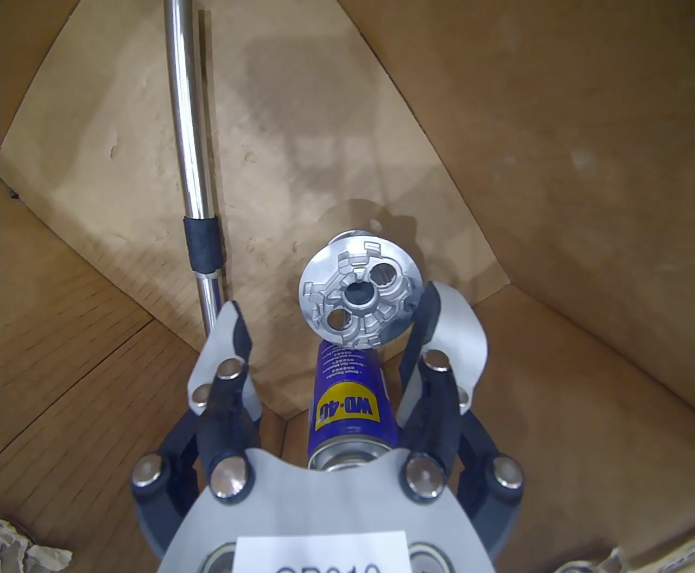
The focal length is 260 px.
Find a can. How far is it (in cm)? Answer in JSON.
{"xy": [351, 416], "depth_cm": 12.8}
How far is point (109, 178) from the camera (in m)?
0.154
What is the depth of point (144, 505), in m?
0.063
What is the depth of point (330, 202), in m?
0.159
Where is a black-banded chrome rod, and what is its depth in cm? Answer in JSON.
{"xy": [203, 239], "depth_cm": 15.4}
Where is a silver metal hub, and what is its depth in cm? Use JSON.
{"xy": [360, 289], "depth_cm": 12.5}
